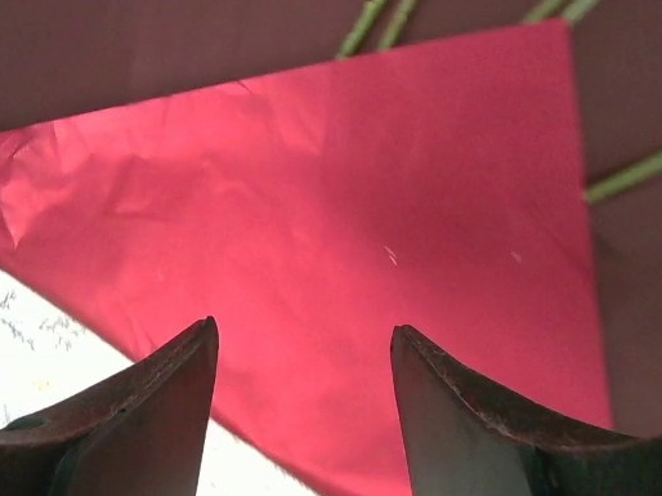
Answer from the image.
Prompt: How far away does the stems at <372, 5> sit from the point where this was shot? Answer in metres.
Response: Roughly 0.234 metres.

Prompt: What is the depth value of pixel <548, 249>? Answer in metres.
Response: Estimated at 0.206 metres.

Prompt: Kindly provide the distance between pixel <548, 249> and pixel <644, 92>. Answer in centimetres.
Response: Close to 8.9 centimetres.

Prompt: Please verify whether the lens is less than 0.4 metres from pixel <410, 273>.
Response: yes

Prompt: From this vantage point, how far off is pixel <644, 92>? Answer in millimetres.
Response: 229 millimetres.

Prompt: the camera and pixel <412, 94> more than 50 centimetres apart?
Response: no

